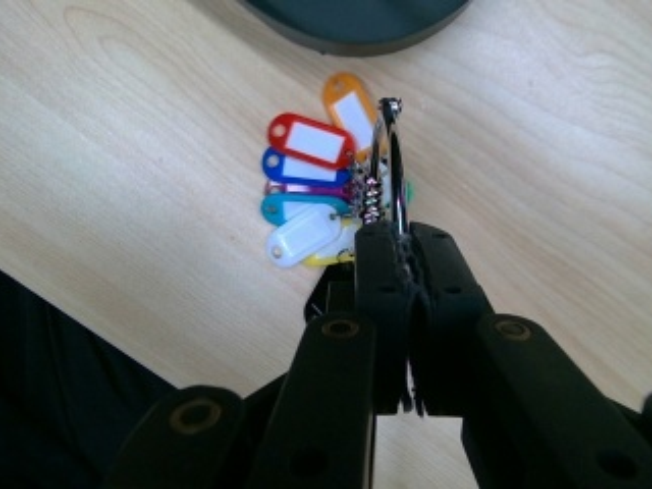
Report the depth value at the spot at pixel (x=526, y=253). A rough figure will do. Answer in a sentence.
It's about 9in away.
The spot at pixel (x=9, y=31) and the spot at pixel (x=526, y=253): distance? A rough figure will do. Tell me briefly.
Roughly 12in in a straight line.
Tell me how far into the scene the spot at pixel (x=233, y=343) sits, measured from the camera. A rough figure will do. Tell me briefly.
About 10in.
